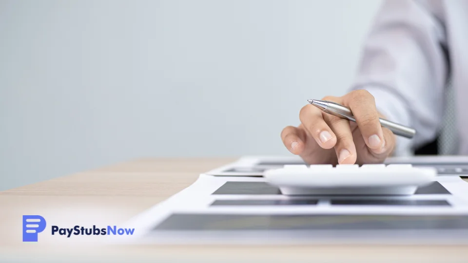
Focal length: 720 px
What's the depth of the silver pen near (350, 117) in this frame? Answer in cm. It's 83 cm away.
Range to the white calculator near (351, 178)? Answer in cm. Depth: 59 cm.
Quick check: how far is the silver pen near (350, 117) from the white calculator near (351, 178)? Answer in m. They're about 0.24 m apart.
